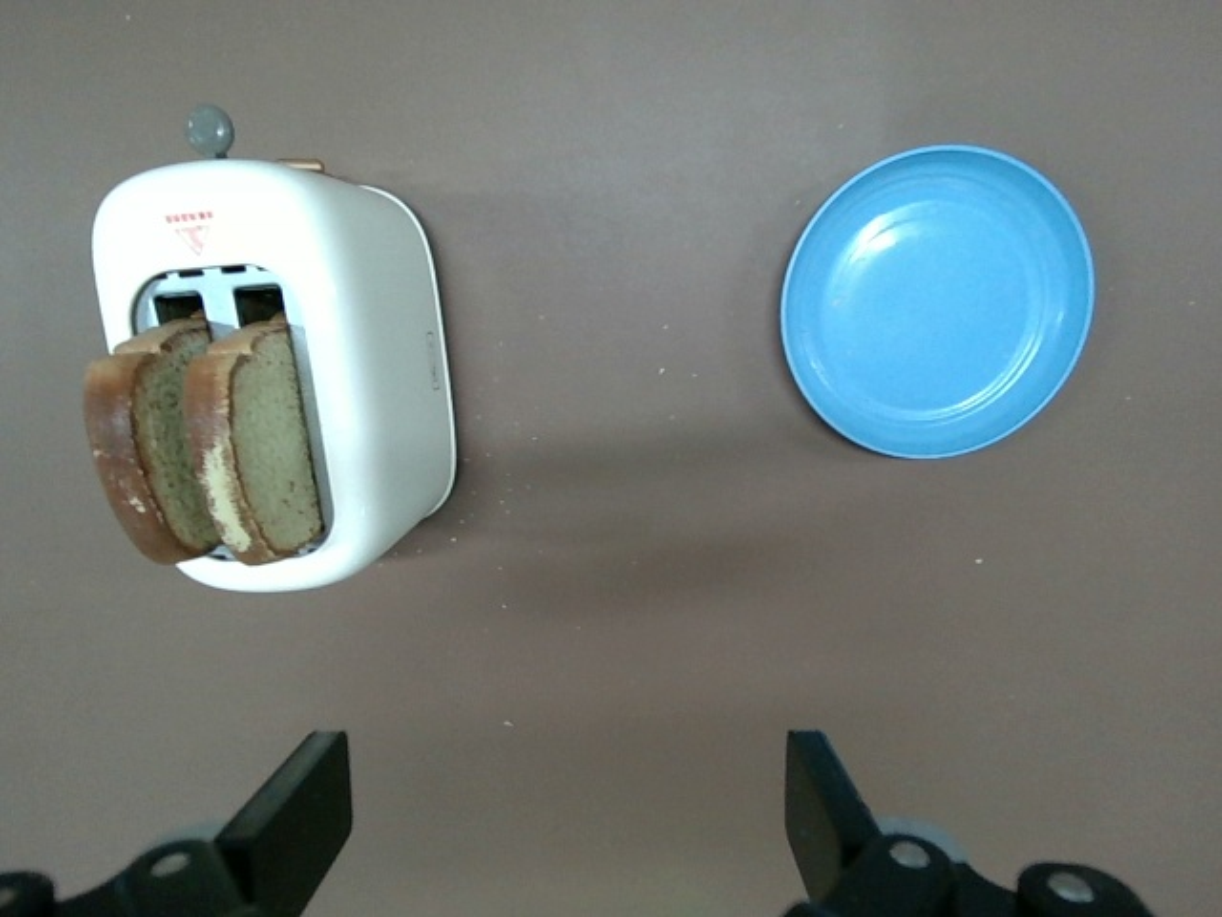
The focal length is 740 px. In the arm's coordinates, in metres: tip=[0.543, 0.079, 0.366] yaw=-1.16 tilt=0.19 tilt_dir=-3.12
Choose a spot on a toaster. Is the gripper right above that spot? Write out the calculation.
Toaster: pixel (327, 365)
Where the gripper would land: (639, 417)
Offset right in the picture ≈ -0.147 m
Offset up in the picture ≈ 0.060 m
Picture right, in the arm's axes = (cos(yaw), sin(yaw)) = (cos(-1.16), sin(-1.16)) = (0.399, -0.917)
Picture up, in the arm's axes = (-sin(yaw), cos(yaw)) = (0.917, 0.399)
Move = offset right * picture right + offset up * picture up = -0.147 * (0.399, -0.917) + 0.060 * (0.917, 0.399) = (-0.004, 0.159) m
New position = tip + move = (0.543, 0.079) + (-0.004, 0.159) = (0.539, 0.238) m
Length of the move = sqrt((-0.004)^2 + 0.159^2) = 0.159 m
Lined up (within 0.02 m)? 0.159 >= 0.02, so no
